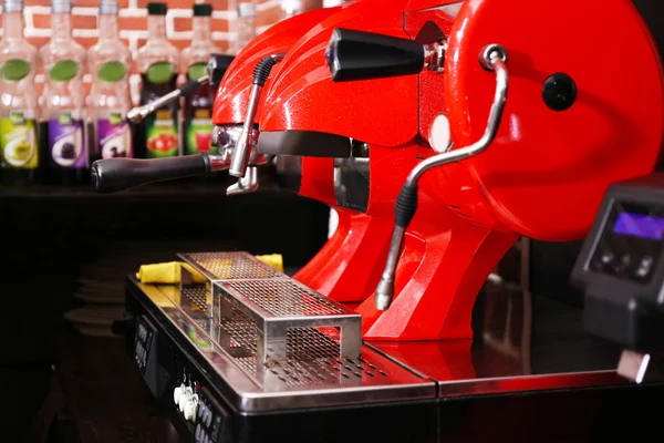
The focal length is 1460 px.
Operator: What's the as-the-crow-flies distance from the drip tray near <287, 354> to the black plastic handle grip near <145, 171>, in metres?
Robot: Approx. 0.31 m
Operator: How much larger is the depth of the black plastic handle grip near <145, 171> than that of the spot at pixel <501, 162>, in metres?
Robot: Approx. 0.26 m
Operator: How do the yellow cloth near <198, 278> and the metal pipe near <456, 155> compare, which is closer to the camera?
Robot: The metal pipe
Operator: I'd like the distance from the camera to the drip tray near <287, 354>. Answer in metres.
Robot: Approx. 1.75 m
